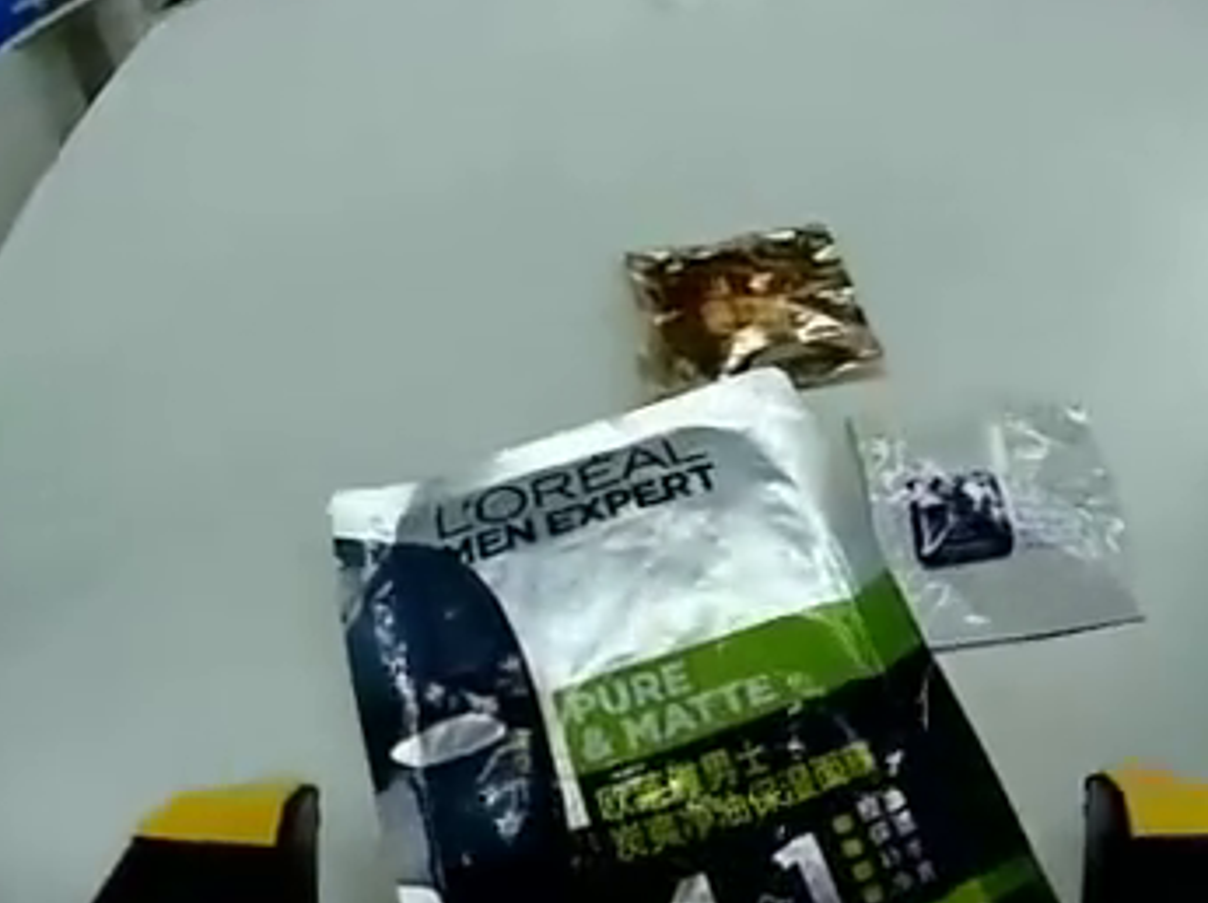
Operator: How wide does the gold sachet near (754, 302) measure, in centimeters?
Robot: Approximately 6.1 centimeters.
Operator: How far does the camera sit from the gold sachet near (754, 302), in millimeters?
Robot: The camera is 207 millimeters from the gold sachet near (754, 302).
